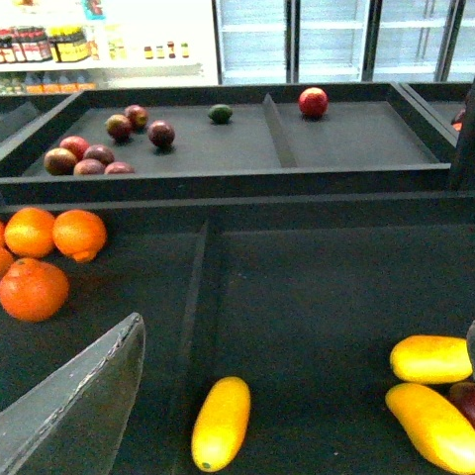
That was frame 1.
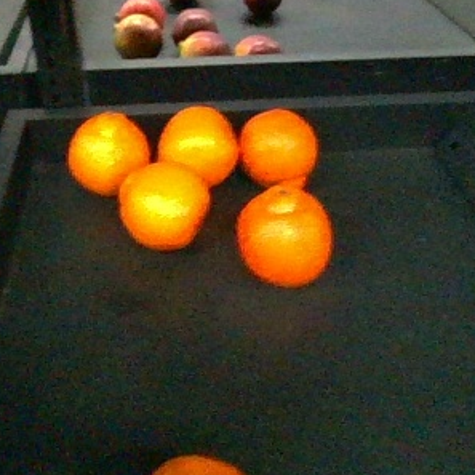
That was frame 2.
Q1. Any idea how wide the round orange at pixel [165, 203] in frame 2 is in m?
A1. 0.10 metres

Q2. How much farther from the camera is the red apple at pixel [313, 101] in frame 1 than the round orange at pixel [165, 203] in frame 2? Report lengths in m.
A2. 0.71 metres

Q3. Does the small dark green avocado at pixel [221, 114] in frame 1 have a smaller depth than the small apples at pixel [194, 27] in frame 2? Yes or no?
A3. No

